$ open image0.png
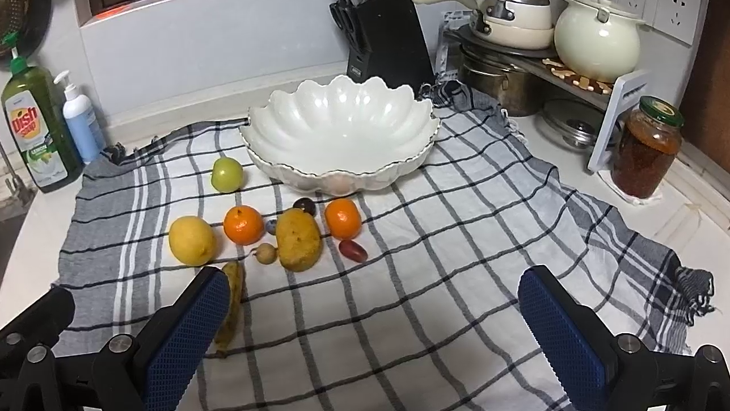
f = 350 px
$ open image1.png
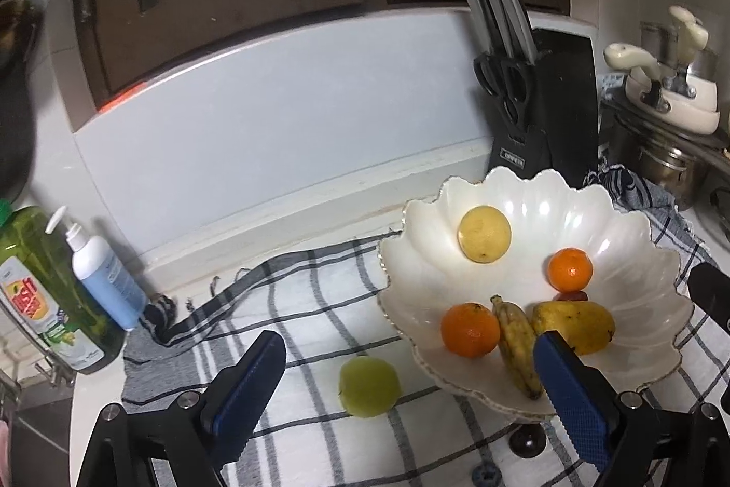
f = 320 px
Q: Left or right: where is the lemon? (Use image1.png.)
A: Right
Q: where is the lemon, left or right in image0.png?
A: Left
